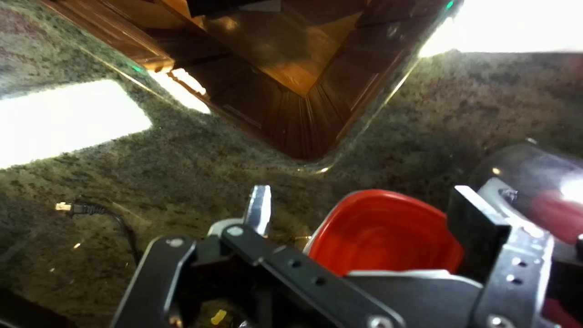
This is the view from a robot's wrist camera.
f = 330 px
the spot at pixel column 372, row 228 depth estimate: 35.5 centimeters
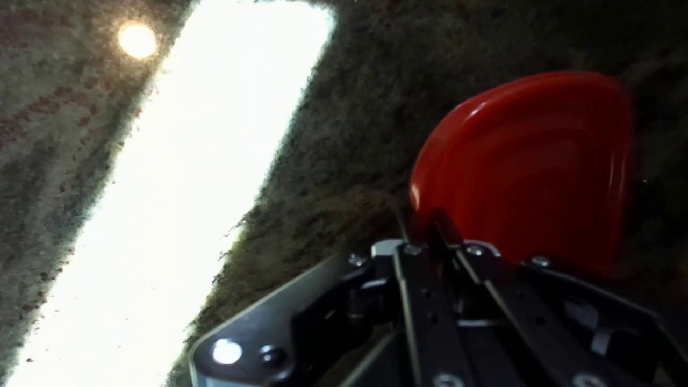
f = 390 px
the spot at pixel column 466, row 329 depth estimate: 9.5 centimeters
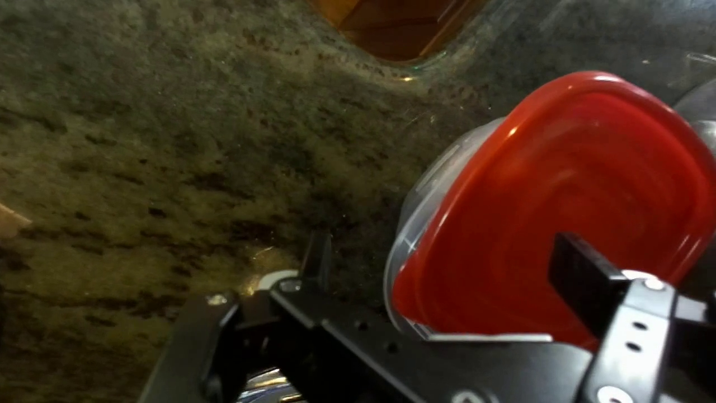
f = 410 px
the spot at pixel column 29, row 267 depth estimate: 25.6 centimeters
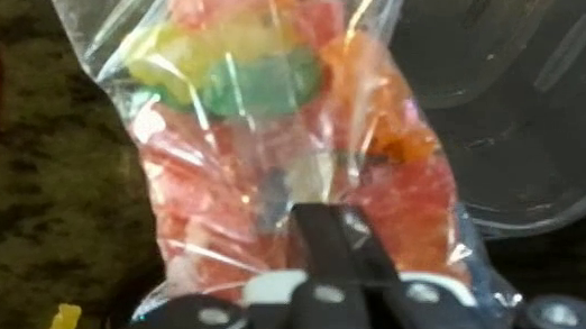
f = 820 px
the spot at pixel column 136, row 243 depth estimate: 41.6 centimeters
